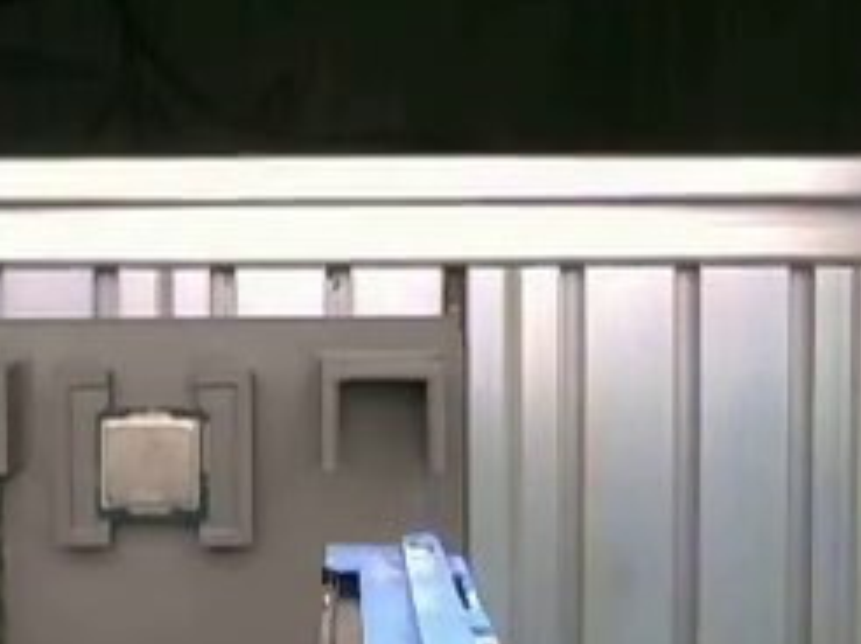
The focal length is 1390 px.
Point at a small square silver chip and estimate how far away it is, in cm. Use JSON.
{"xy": [152, 449], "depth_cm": 45.6}
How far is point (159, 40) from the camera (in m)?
1.310
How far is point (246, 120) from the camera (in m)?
1.313
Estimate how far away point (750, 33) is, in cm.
131.6
